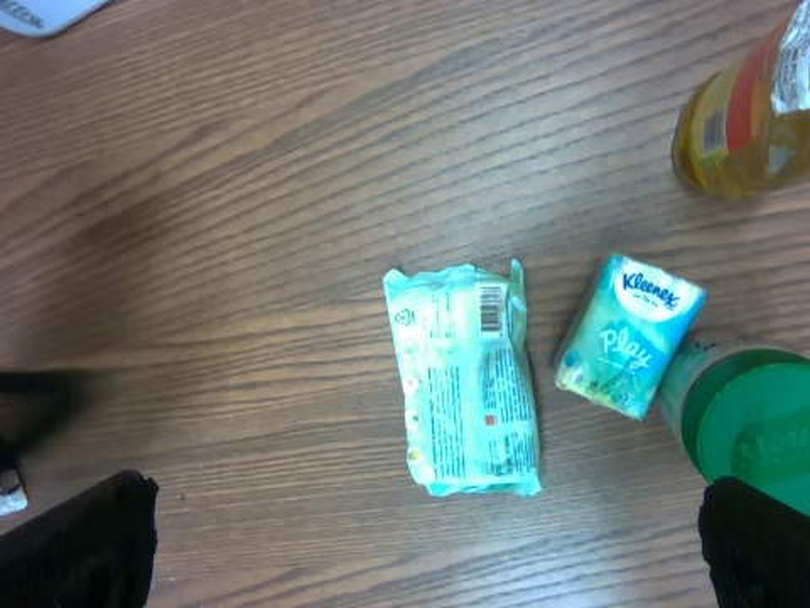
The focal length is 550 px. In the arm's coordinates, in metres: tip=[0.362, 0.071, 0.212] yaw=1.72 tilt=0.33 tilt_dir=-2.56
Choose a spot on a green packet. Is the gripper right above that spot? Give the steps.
Green packet: at (458, 306)
Spot straight below the gripper: (495, 321)
Error right in the image ~ -0.020 m
Error up in the image ~ 0.007 m
Image right, in the arm's axes = (cos(yaw), sin(yaw)) = (cos(1.72), sin(1.72)) = (-0.149, 0.989)
Image up, in the arm's axes = (-sin(yaw), cos(yaw)) = (-0.989, -0.149)
Move = error right * image right + error up * image up = -0.020 * (-0.149, 0.989) + 0.007 * (-0.989, -0.149) = (-0.004, -0.021) m
Target = tip + move = (0.362, 0.071) + (-0.004, -0.021) = (0.358, 0.050) m
Distance to move = sqrt((-0.004)**2 + (-0.021)**2) = 0.021 m
Lined up (within 0.02 m)? 0.021 >= 0.02, so no
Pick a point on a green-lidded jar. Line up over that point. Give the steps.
Green-lidded jar: at (770, 421)
Spot straight below the gripper: (495, 321)
Error right in the image ~ 0.111 m
Error up in the image ~ -0.026 m
Image right, in the arm's axes = (cos(yaw), sin(yaw)) = (cos(1.72), sin(1.72)) = (-0.149, 0.989)
Image up, in the arm's axes = (-sin(yaw), cos(yaw)) = (-0.989, -0.149)
Move = error right * image right + error up * image up = 0.111 * (-0.149, 0.989) + (-0.026) * (-0.989, -0.149) = (0.009, 0.114) m
Target = tip + move = (0.362, 0.071) + (0.009, 0.114) = (0.371, 0.185) m
Distance to move = sqrt(0.009**2 + 0.114**2) = 0.114 m
Lined up before the move (within 0.02 m)? 0.114 >= 0.02, so no
